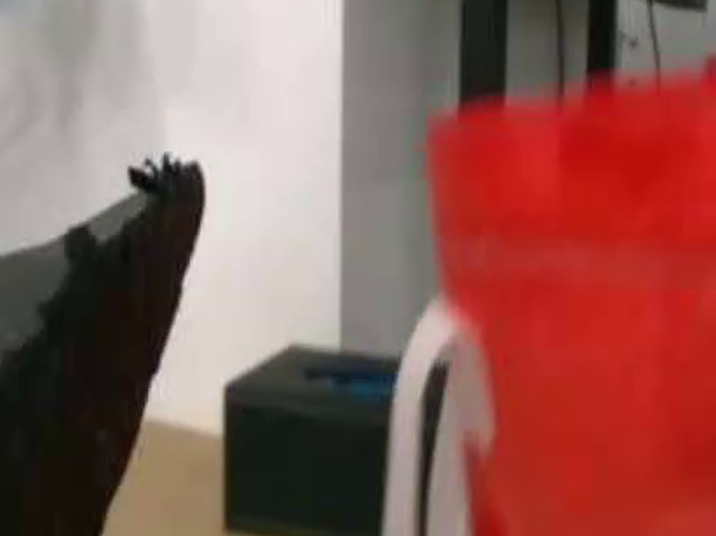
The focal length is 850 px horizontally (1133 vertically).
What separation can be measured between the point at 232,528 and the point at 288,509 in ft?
0.194

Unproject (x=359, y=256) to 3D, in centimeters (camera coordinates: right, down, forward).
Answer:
(0.5, -1.0, 88.9)

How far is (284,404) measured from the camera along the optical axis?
0.715 metres

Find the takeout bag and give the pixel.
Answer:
[692, 402]

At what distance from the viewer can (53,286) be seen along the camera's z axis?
9.7cm

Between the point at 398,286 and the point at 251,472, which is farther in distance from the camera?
the point at 398,286

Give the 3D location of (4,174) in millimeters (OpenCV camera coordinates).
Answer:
(-415, -86, 1080)

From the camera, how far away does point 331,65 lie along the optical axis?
83.3 cm

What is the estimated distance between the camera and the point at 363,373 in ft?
2.518

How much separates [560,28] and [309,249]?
22.47 inches

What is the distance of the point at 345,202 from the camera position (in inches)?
33.77

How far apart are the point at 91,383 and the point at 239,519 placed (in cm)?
65.8

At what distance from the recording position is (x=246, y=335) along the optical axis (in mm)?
920

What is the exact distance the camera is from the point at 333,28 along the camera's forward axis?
82.8cm

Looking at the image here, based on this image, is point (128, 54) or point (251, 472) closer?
point (251, 472)

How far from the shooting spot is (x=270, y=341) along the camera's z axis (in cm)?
90.5

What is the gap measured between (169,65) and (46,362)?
2.874ft
